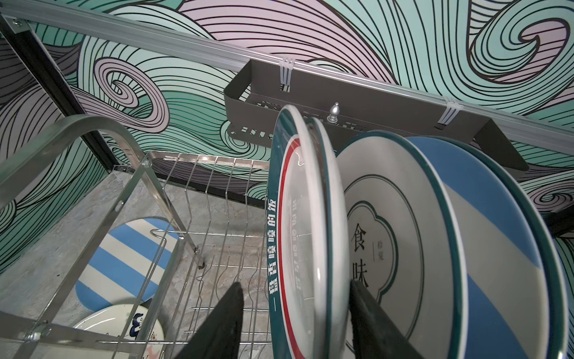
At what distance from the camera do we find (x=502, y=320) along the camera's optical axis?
0.094 m

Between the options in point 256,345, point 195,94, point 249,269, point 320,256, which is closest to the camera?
point 320,256

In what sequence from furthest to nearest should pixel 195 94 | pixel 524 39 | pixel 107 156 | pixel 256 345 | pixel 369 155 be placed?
pixel 107 156
pixel 195 94
pixel 256 345
pixel 524 39
pixel 369 155

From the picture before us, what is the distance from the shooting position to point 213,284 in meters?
0.458

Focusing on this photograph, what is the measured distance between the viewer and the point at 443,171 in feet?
0.462

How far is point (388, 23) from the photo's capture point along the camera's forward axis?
296mm

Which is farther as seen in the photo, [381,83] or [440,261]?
[381,83]

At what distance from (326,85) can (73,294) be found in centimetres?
64.1

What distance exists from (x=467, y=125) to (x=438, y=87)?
2.97 inches

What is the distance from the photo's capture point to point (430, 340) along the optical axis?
9.0 cm

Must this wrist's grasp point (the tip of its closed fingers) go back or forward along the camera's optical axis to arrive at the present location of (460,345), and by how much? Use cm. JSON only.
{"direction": "back", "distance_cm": 1.9}

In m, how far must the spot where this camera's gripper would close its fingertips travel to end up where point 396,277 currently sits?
0.077

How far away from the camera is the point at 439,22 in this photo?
284mm

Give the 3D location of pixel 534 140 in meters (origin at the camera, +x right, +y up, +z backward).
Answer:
(0.393, 0.056, -0.330)

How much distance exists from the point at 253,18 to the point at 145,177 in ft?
0.911

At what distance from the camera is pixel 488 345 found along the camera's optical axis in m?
0.095

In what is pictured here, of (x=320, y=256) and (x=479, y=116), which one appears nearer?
(x=320, y=256)

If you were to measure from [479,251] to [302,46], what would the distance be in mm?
346

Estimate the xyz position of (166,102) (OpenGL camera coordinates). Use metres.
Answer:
(-0.304, 0.164, -0.473)

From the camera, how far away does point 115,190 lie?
1.909ft

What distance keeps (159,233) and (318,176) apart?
57.6cm

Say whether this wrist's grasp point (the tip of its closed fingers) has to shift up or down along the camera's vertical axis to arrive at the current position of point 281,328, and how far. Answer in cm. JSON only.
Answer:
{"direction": "down", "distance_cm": 6.7}

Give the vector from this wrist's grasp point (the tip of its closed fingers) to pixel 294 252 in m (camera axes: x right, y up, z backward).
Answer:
(0.000, -0.013, -0.084)

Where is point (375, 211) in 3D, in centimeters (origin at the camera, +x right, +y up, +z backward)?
(6.5, -2.7, -16.5)

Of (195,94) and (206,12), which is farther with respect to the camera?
(195,94)

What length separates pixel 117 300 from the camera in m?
0.419
